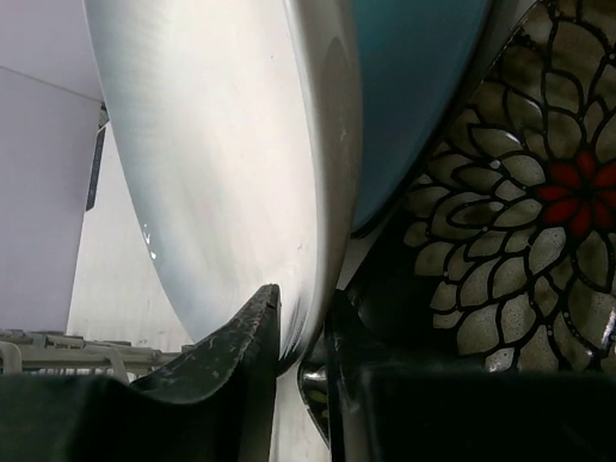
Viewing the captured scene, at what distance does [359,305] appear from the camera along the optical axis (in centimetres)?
20.1

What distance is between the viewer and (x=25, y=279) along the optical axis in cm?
56.8

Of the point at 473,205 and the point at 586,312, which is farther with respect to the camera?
the point at 473,205

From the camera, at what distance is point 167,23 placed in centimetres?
20.6

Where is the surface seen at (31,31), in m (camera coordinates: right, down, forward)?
(-0.301, -0.217, 0.521)

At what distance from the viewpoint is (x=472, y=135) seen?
0.175 m

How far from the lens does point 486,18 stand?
18.3cm

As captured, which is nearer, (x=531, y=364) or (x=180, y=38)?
(x=531, y=364)

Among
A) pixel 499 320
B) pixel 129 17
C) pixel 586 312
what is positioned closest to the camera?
pixel 586 312

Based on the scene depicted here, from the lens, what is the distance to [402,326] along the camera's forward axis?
0.193 m

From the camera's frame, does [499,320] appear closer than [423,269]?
Yes

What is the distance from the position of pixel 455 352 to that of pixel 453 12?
141 millimetres

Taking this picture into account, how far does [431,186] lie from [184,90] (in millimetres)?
118

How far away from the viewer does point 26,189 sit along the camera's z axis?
0.585 m

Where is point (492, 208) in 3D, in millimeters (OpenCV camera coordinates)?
(69, -8, 173)

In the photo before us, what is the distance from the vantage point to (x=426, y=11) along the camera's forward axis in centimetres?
21.1

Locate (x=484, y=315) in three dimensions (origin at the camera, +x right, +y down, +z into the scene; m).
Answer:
(0.065, 0.031, 0.170)

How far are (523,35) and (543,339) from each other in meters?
0.105

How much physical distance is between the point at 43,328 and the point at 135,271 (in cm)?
21.1

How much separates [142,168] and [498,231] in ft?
0.607

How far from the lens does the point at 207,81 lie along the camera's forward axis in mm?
196

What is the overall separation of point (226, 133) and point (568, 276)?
0.453 feet

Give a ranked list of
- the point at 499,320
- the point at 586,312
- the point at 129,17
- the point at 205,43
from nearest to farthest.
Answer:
the point at 586,312 → the point at 499,320 → the point at 205,43 → the point at 129,17
